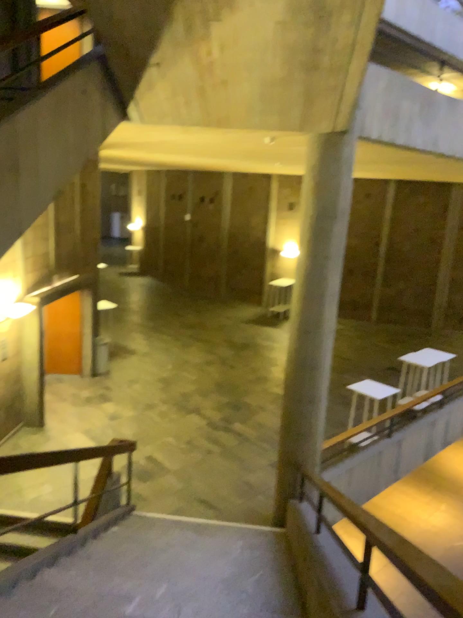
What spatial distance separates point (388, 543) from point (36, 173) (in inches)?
127

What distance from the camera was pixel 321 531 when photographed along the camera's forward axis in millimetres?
3574

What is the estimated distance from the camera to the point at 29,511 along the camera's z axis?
379 centimetres

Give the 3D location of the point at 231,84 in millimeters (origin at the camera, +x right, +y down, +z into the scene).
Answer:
(9, -2029, 4824)

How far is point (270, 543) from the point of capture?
4.90 meters

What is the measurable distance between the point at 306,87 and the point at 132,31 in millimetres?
1576

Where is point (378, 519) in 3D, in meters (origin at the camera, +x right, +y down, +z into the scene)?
(0.60, 0.88, 2.10)

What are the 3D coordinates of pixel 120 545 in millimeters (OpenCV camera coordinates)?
(-926, 2046, 4352)

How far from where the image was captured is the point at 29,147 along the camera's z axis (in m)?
3.57

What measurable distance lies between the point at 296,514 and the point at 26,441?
2329mm

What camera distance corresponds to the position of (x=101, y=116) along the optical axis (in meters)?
4.75

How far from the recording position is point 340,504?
2619 millimetres

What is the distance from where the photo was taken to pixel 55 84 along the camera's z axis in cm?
392

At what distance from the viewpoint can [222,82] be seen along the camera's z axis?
15.8ft

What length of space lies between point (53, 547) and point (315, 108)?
14.4 ft

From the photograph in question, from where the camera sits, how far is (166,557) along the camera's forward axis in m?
4.26
